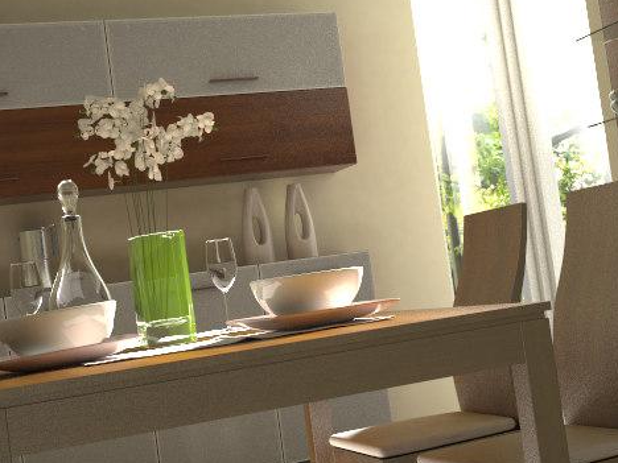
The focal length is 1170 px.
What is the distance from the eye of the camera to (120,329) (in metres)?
5.50

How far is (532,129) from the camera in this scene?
6618 mm

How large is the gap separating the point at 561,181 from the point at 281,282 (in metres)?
4.35

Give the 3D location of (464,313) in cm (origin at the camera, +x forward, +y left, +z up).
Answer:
(210, -28, -15)

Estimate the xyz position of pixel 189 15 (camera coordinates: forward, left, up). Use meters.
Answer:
(6.07, 0.61, 1.11)

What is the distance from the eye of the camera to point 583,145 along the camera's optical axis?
6159 millimetres

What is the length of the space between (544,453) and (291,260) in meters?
3.74

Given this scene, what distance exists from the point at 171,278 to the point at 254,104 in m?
3.20

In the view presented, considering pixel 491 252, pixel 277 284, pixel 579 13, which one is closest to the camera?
pixel 277 284

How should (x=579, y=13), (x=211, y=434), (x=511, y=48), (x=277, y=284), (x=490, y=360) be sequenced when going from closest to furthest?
(x=490, y=360)
(x=277, y=284)
(x=211, y=434)
(x=579, y=13)
(x=511, y=48)

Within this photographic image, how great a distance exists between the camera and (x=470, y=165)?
661 centimetres

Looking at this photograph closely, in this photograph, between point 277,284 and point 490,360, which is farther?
point 277,284

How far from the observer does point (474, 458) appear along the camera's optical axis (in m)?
2.42

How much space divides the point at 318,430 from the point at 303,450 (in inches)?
95.0

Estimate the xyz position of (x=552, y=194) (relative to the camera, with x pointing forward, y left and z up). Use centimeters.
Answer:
(653, -138, 21)

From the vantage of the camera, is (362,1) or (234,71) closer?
(234,71)

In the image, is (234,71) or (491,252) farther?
(234,71)

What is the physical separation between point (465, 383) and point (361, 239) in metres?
3.05

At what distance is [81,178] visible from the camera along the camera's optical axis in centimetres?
550

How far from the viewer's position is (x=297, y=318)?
227cm

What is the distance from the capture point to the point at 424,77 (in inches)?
259

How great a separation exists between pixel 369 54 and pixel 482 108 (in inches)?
30.8

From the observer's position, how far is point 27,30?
548cm
